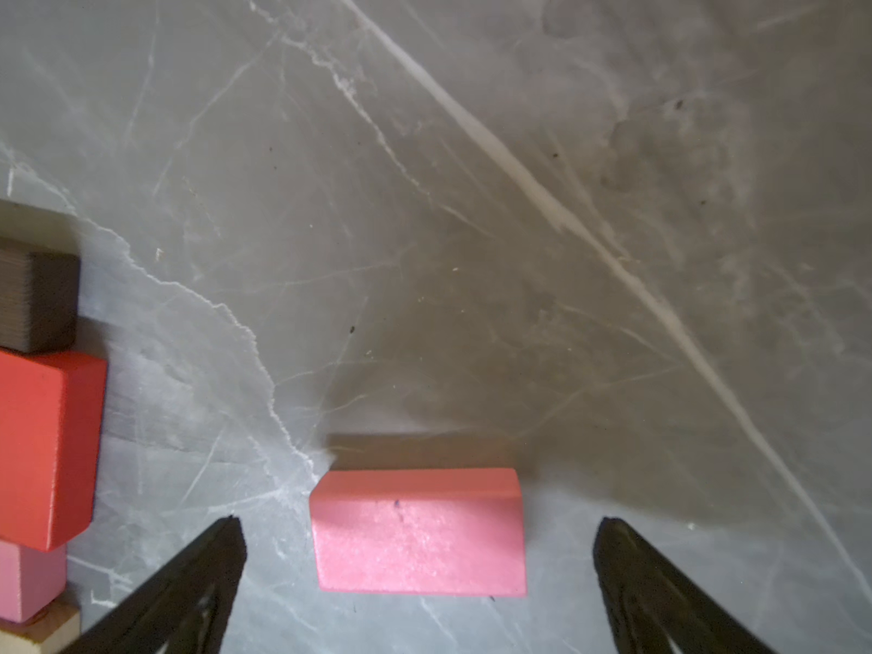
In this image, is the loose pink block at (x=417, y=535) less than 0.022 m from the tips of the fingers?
Yep.
